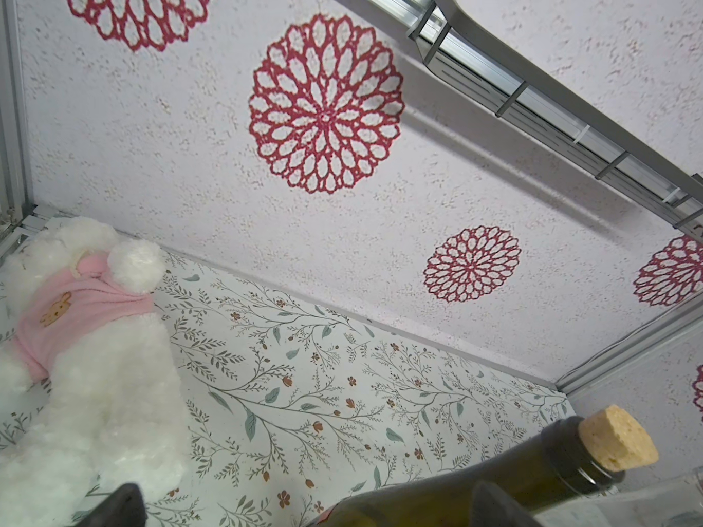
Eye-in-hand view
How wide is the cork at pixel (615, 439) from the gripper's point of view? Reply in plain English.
roughly 0.9 inches
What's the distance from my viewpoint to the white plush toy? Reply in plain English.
12.5 inches.
